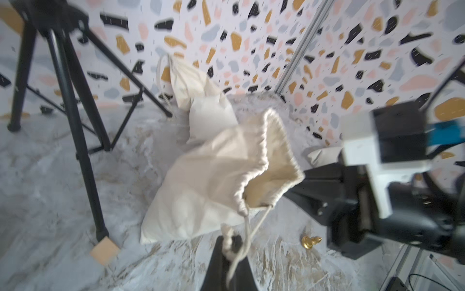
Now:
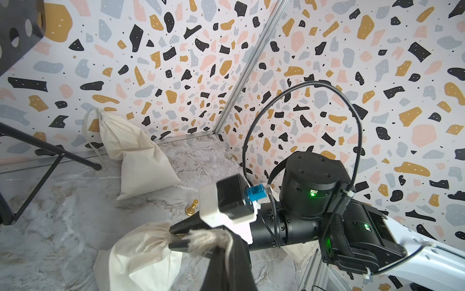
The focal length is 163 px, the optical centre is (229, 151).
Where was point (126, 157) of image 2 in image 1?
[194, 103]
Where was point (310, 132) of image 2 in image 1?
[427, 72]
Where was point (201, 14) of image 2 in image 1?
out of view
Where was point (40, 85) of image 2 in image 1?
[123, 23]
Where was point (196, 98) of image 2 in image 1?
[261, 45]
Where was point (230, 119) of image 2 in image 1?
[297, 74]
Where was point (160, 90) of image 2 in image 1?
[225, 32]
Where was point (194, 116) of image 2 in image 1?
[256, 70]
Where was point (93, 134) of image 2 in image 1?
[165, 84]
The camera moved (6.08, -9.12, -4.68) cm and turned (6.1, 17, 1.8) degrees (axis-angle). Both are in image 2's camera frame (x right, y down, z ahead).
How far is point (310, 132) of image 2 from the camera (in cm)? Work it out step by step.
In image 1: (427, 72)
Lens distortion: small, but non-square pixels can throw off triangulation
Depth by eye ≈ 66.6 cm
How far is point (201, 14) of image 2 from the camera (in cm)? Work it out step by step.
In image 1: out of view, so can't triangulate
Depth by eye ≈ 47.0 cm
